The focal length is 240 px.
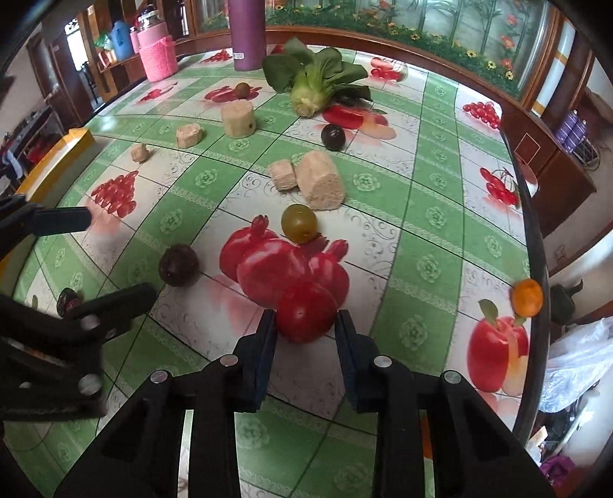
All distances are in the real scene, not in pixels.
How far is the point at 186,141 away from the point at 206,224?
0.111 m

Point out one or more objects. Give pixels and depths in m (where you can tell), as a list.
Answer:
- small brown fruit (242,89): 0.246 m
- pink knitted-sleeve jar (157,53)
- dark plum-like fruit (332,137): 0.193 m
- green grape-like fruit (299,223): 0.144 m
- orange citrus (527,298)
- cylinder (238,118): 0.191 m

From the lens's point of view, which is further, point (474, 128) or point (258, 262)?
point (474, 128)

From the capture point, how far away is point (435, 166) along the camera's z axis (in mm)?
207

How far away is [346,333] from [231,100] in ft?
1.032

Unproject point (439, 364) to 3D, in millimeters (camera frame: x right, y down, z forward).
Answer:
(87, 70, 122)

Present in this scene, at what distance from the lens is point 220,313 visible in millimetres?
135

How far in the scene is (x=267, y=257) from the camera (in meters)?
0.153

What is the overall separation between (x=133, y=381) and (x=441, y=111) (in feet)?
1.570

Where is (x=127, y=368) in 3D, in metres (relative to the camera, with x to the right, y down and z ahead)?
(-0.119, 0.076, 0.112)

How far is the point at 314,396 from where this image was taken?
115 millimetres

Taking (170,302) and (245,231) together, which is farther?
(245,231)

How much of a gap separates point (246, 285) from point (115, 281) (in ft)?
0.365

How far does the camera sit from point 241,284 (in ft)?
0.473

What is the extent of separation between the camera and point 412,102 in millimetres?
276

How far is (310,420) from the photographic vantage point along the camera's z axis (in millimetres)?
108

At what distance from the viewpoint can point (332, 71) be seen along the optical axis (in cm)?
21.7

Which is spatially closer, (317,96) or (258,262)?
(258,262)
